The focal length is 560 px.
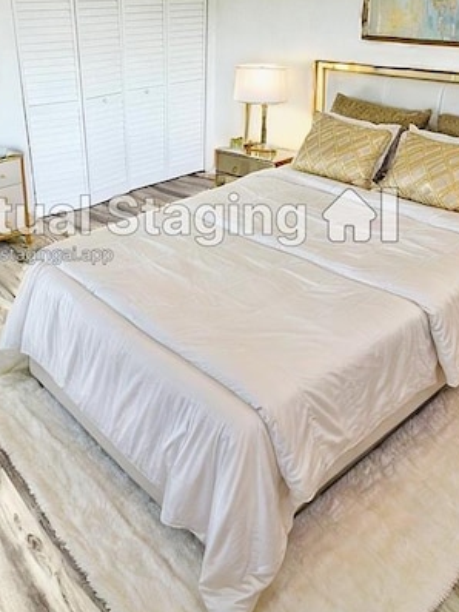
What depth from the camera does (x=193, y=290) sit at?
2.29 m

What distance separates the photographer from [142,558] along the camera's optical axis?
1.97m

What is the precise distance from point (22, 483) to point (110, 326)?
0.71 m

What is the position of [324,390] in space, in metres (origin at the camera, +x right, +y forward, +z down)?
(0.29, 1.88, 0.25)

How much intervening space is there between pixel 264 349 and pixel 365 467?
74 cm

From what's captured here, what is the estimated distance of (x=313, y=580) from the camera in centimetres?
196

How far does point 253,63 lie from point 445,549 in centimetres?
355

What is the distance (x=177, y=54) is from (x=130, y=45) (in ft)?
1.72

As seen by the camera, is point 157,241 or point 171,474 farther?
point 157,241

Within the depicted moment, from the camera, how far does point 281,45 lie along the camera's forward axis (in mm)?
4185

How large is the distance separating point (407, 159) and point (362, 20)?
1184mm

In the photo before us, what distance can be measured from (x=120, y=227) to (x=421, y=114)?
2012mm

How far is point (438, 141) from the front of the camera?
3.16m

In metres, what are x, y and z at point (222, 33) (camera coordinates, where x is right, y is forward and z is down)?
(-0.07, 4.64, -2.42)

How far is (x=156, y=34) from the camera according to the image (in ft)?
14.3

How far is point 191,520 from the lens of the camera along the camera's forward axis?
1.87m

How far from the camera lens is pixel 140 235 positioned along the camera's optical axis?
2.71 metres

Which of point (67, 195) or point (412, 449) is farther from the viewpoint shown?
point (67, 195)

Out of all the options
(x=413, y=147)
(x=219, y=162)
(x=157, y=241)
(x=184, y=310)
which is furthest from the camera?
(x=219, y=162)

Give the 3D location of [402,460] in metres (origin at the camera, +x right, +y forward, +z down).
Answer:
(0.65, 2.40, 0.57)

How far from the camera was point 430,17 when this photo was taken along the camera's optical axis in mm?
3344

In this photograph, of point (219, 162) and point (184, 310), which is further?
point (219, 162)

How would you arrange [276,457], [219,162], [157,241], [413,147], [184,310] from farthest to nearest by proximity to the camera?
[219,162] → [413,147] → [157,241] → [184,310] → [276,457]
